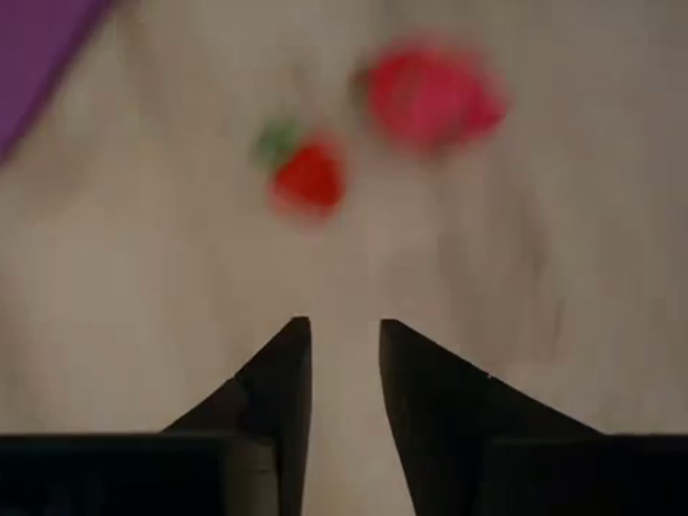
How far away from the viewer does the strawberry at <307, 175> sit?
9.0 in.
How far away from the viewer does pixel <650, 144> sit?
10.5 in.
How far away from the viewer does pixel <393, 379> sit?
3.7 in.
How far away from the viewer does pixel <98, 316> sit?
9.6 in.
How far away from the viewer does pixel <284, 394> sit?
2.7 in.
